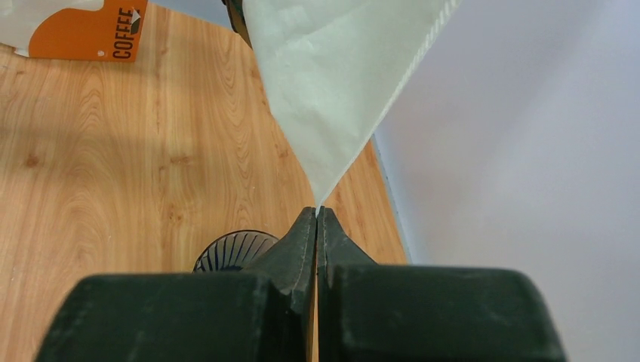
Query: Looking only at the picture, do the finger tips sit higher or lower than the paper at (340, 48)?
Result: The finger tips are lower in the picture.
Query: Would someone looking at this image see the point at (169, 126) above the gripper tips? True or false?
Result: True.
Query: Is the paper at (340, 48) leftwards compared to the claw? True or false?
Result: false
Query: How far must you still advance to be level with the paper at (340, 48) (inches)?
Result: Looks like 1.9in.
